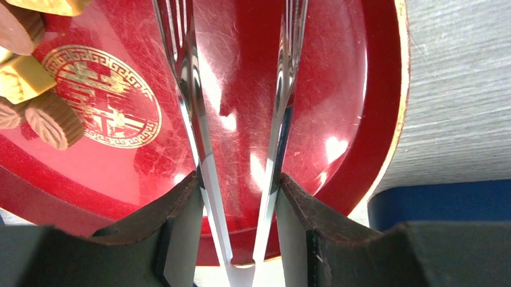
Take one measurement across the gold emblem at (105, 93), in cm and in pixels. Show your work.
True span ≈ 6.9 cm
Edge pixels: (72, 44), (141, 145)
Span in the image = √((141 − 72)² + (145 − 44)²) = 122 px
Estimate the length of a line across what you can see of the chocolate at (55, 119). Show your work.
True span ≈ 2.4 cm
Edge pixels: (39, 135), (69, 107)
Span in the image = √((69 − 39)² + (135 − 107)²) = 41 px
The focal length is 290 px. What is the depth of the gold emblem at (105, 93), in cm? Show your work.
Distance = focal length × true span / span in the image = 290 × 6.9 / 122 = 16.4 cm
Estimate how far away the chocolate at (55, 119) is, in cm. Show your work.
Distance = focal length × true span / span in the image = 290 × 2.4 / 41 = 17.0 cm
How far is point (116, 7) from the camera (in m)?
0.127
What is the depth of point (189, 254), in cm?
10.4
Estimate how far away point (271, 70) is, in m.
0.135
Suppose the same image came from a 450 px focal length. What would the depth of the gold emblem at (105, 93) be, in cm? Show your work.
Distance = focal length × true span / span in the image = 450 × 6.9 / 122 = 25.5 cm
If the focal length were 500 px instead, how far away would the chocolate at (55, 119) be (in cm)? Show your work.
Distance = focal length × true span / span in the image = 500 × 2.4 / 41 = 29.3 cm
